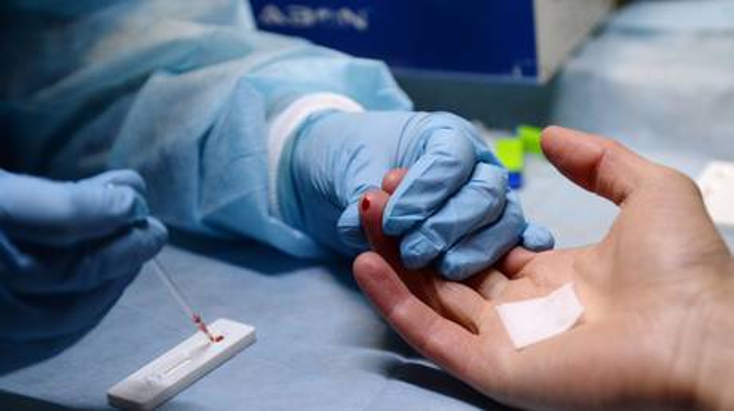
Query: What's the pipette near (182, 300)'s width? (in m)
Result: It measures about 0.003 meters.
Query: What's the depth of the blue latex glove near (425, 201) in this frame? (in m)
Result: Roughly 0.553 meters.
